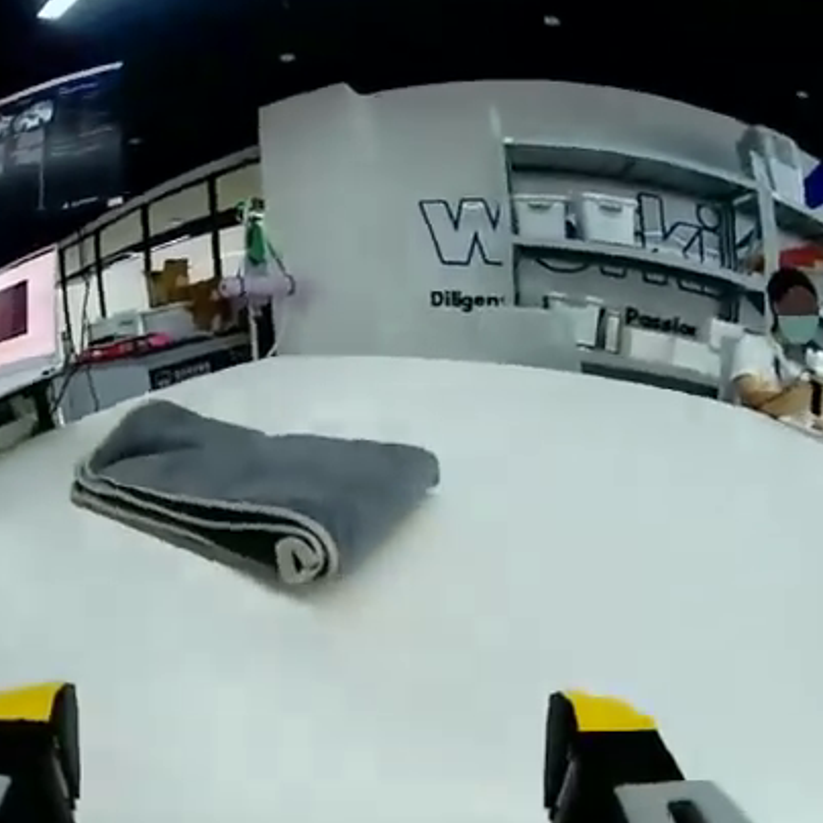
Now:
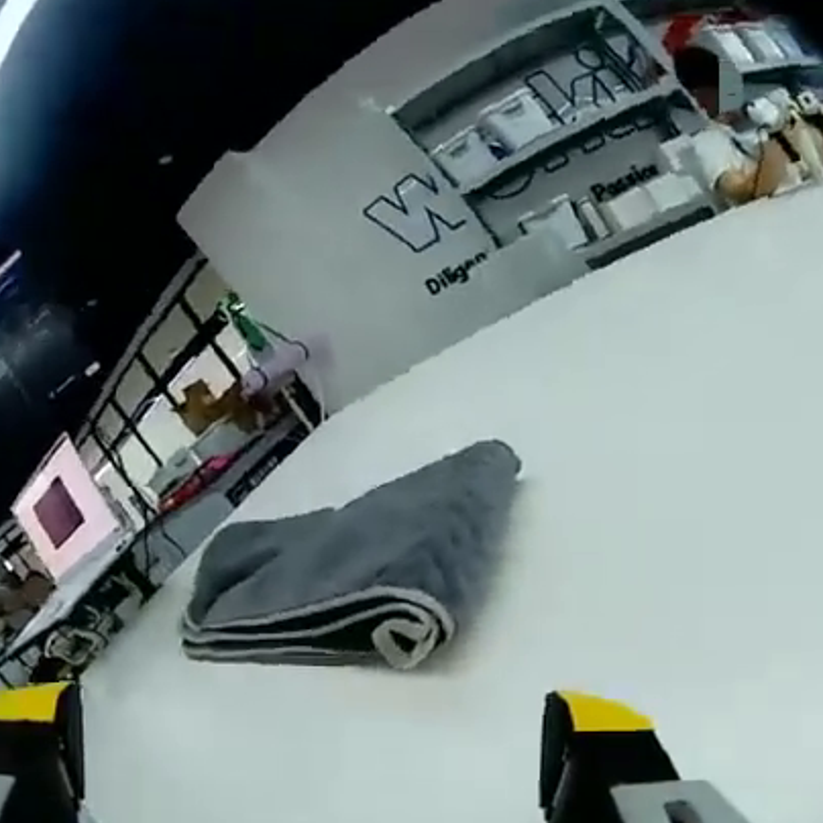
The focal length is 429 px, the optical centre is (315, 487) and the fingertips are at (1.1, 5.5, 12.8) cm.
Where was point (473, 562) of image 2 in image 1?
[369, 529]
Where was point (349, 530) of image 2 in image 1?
[276, 456]
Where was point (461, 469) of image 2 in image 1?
[389, 457]
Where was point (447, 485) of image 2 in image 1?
[375, 464]
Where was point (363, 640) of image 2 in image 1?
[257, 548]
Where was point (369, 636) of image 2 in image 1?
[272, 546]
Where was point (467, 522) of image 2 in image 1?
[379, 499]
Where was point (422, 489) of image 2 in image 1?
[353, 456]
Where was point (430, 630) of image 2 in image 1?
[317, 563]
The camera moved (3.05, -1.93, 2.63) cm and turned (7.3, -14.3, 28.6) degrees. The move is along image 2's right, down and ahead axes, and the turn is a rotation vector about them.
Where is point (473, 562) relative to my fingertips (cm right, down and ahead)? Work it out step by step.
In image 1: (369, 529)
Lens distortion: too large to triangulate
Estimated depth ≈ 23.8 cm
Right of the camera ≈ 9.3 cm
Down from the camera ≈ 4.4 cm
From the fingertips = (right, down, depth) - fingertips = (9.3, 4.4, 23.8) - (1.1, 5.5, 12.8) = (8.2, -1.1, 11.0) cm
Between the fingers? no
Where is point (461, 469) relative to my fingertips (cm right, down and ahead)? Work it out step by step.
In image 1: (389, 457)
Lens distortion: too large to triangulate
Estimated depth ≈ 30.9 cm
Right of the camera ≈ 11.0 cm
Down from the camera ≈ -1.3 cm
From the fingertips = (right, down, depth) - fingertips = (11.0, -1.3, 30.9) - (1.1, 5.5, 12.8) = (9.9, -6.8, 18.1) cm
Between the fingers? no
